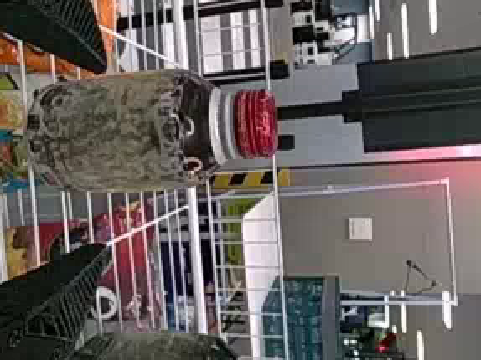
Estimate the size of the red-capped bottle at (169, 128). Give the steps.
Real size ≈ 12.8 cm
Edges: (27, 137), (275, 123)
Apparent size = √((275 − 27)² + (137 − 123)²) = 248 px
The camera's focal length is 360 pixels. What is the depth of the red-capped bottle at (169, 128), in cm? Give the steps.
Depth = focal length × real size ÷ apparent size = 360 × 12.8 ÷ 248 = 18.6 cm
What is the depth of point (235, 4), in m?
1.563
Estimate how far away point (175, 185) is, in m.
0.193
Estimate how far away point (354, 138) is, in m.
1.976
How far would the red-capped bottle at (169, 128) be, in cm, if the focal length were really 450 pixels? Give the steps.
Depth = focal length × real size ÷ apparent size = 450 × 12.8 ÷ 248 = 23.2 cm
